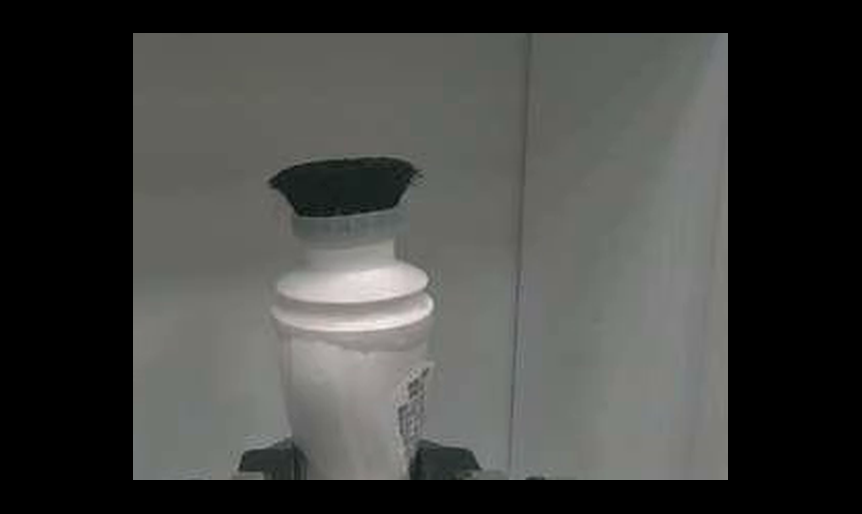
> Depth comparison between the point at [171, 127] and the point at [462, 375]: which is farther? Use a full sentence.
Between the point at [171, 127] and the point at [462, 375], the more distant from the lens is the point at [462, 375].
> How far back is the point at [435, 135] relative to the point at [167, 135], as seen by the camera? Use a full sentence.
The depth gap between the point at [167, 135] and the farther point at [435, 135] is 38 millimeters.
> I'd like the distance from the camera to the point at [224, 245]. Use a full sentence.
The distance between the lens and the point at [224, 245] is 244 millimeters.
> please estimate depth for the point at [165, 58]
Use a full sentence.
In camera coordinates, the point at [165, 58] has a depth of 225 millimeters.
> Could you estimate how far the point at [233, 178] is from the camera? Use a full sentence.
By my estimate, the point at [233, 178] is 242 millimeters from the camera.
